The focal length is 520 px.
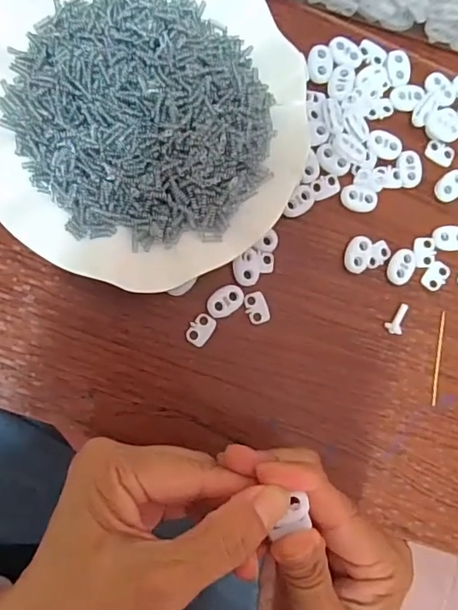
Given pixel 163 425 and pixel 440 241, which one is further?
pixel 440 241

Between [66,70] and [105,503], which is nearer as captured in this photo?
[105,503]

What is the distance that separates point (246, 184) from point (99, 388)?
0.14 metres

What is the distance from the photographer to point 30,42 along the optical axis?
0.924 feet

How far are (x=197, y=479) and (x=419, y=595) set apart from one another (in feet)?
2.73

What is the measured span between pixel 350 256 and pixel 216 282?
0.277 feet

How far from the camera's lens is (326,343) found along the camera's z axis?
0.32 meters

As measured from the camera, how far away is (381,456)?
0.32 metres

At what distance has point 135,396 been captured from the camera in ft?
0.96

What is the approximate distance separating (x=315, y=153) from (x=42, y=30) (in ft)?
0.55

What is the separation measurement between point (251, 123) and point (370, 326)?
140 mm

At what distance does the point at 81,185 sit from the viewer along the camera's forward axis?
10.94 inches

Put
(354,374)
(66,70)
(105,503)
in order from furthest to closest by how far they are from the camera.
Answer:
1. (354,374)
2. (66,70)
3. (105,503)

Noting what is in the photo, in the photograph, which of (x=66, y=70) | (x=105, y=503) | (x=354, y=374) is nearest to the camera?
(x=105, y=503)

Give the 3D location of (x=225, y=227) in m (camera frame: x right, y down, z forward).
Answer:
(-0.002, -0.043, 0.292)

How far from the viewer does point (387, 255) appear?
32.5cm

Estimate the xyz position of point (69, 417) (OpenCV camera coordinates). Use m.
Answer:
(-0.090, 0.064, 0.286)

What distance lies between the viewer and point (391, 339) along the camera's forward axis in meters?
0.33

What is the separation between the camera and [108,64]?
0.28 metres

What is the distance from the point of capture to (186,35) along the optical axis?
0.28 metres

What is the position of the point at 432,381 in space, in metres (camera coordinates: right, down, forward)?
(0.127, 0.048, 0.327)

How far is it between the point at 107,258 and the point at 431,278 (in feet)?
0.66

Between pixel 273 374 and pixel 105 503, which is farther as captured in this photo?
pixel 273 374
